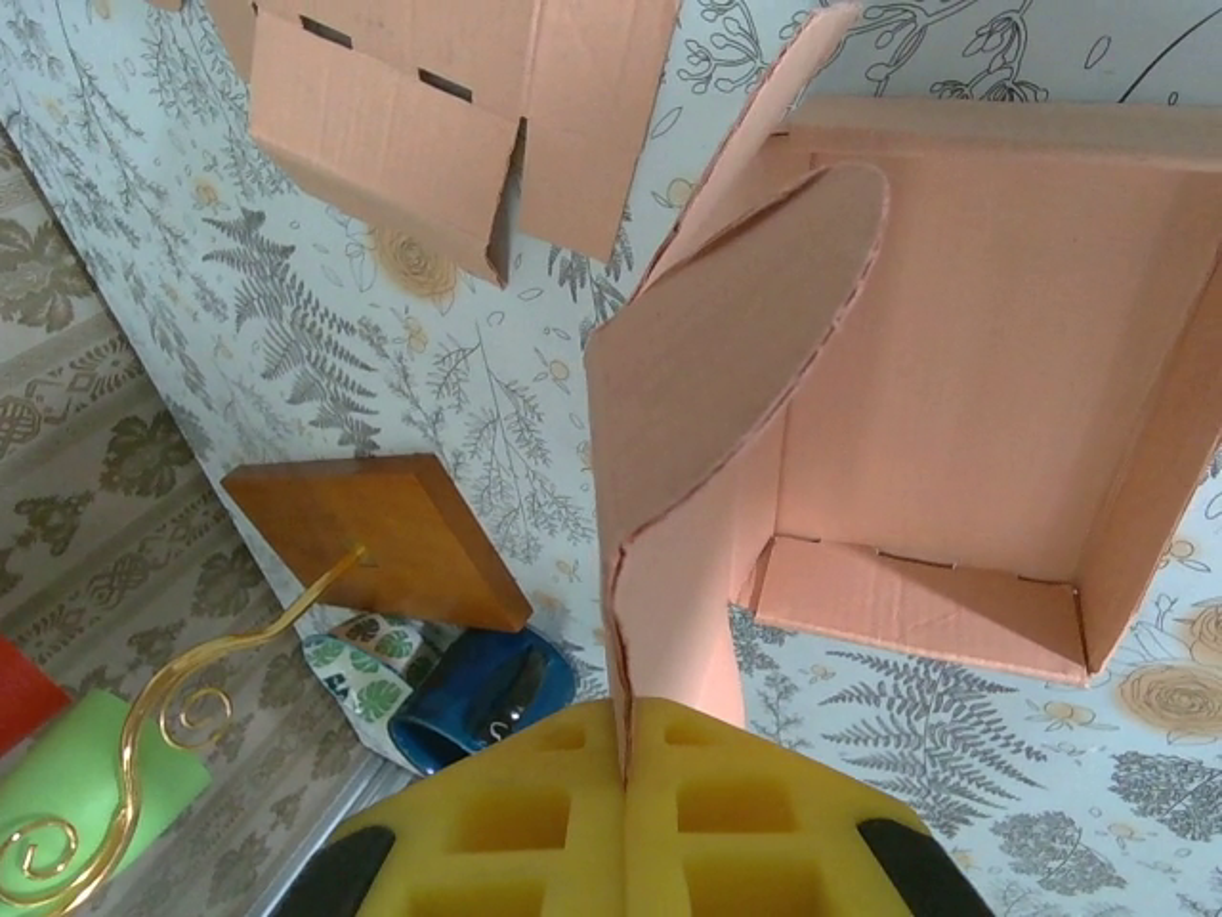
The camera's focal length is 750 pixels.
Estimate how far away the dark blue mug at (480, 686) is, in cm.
44.8
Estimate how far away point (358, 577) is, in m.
0.495
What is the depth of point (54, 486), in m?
0.478
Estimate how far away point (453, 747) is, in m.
0.467
